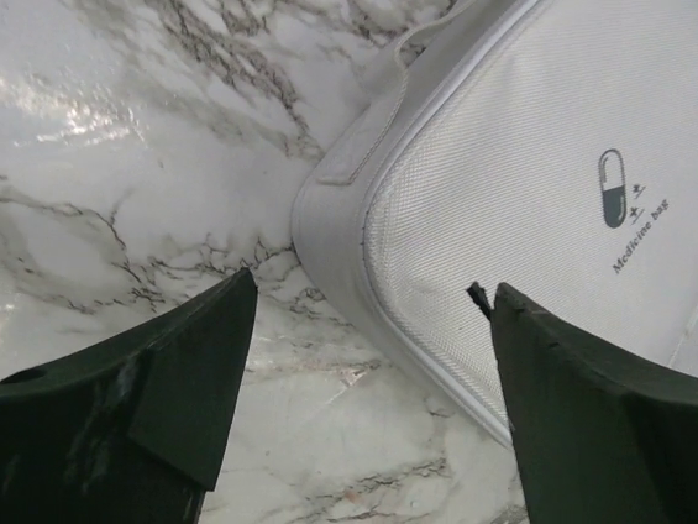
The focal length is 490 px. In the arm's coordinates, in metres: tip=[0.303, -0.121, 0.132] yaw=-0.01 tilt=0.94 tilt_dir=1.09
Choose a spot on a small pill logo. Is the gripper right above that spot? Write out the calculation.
Small pill logo: at (610, 164)
Spot straight below the gripper: (259, 257)
Offset right in the image ≈ 0.148 m
Offset up in the image ≈ 0.044 m
Image right, in the arm's axes = (cos(yaw), sin(yaw)) = (cos(-0.01), sin(-0.01)) = (1.000, -0.010)
Image up, in the arm's axes = (-sin(yaw), cos(yaw)) = (0.010, 1.000)
Move = offset right * image right + offset up * image up = 0.148 * (1.000, -0.010) + 0.044 * (0.010, 1.000) = (0.148, 0.043) m
Target = tip + move = (0.303, -0.121) + (0.148, 0.043) = (0.451, -0.078) m
Length of the move = sqrt(0.148^2 + 0.043^2) = 0.154 m
Lined up (within 0.02 m)? 0.154 >= 0.02, so no
